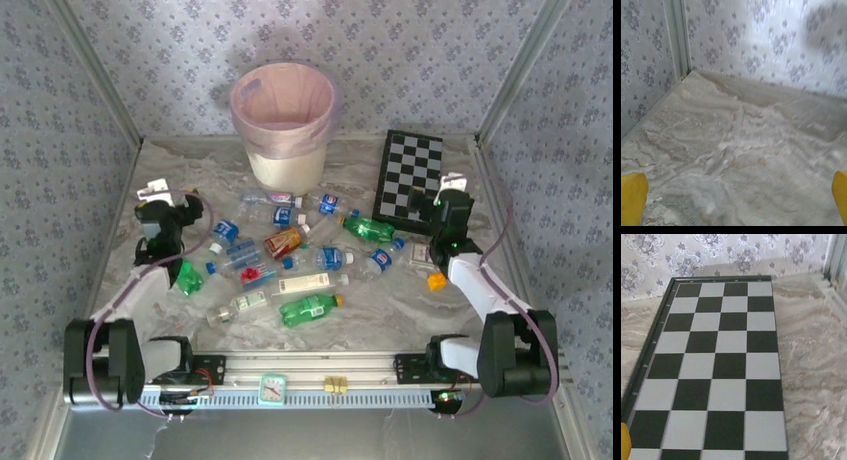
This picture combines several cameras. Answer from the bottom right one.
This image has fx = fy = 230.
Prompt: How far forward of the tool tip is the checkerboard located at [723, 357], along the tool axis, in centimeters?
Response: 18.8 cm.

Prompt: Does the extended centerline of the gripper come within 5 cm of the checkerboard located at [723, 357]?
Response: No.

